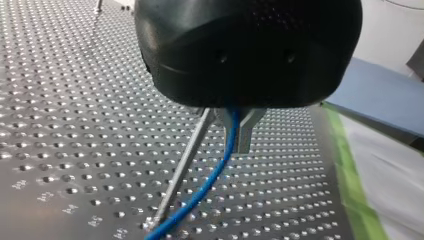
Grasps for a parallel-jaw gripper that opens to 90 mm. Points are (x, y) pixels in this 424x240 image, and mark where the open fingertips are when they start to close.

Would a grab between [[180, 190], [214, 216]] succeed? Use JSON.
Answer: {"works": true}

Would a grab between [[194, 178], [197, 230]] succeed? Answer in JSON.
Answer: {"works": false, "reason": "blocked"}

